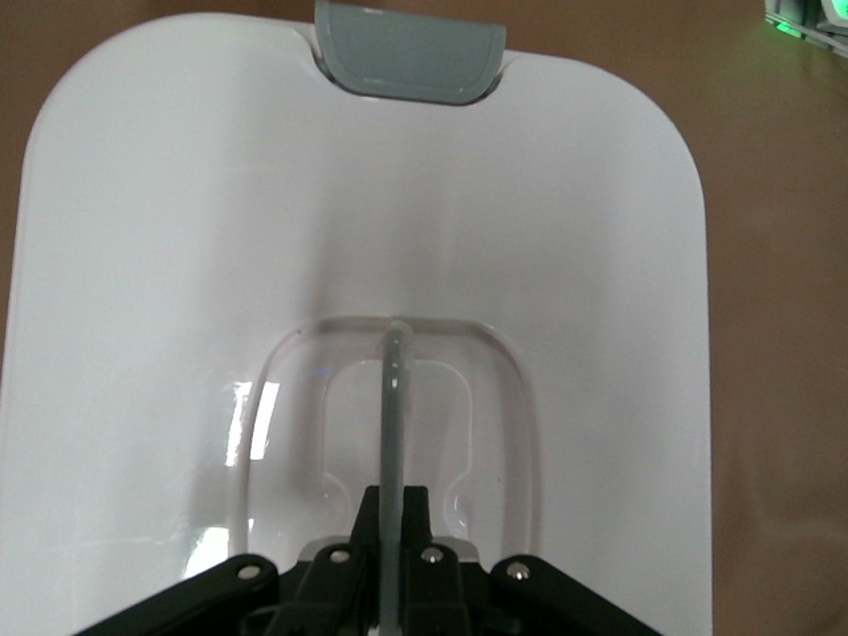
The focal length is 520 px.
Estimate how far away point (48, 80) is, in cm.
32.3
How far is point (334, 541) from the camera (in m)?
0.13
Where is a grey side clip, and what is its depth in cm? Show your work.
Location: (380, 53)
Endpoints: (319, 43), (499, 69)
Size in the image = √((499 − 319)² + (69 − 43)²) = 182 px
Actual size ≈ 6.7 cm
Distance from the camera = focal length × actual size ÷ size in the image = 520 × 6.7 ÷ 182 = 19.1 cm
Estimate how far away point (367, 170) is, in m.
0.20
